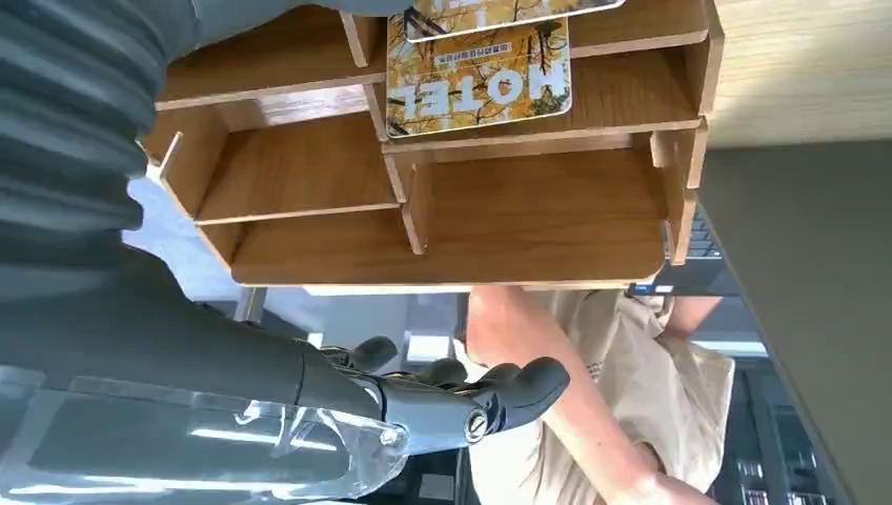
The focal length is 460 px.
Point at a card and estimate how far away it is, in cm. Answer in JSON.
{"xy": [484, 78], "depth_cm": 13.0}
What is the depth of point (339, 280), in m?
0.203
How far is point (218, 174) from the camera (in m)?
0.215
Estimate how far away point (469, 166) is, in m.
0.210
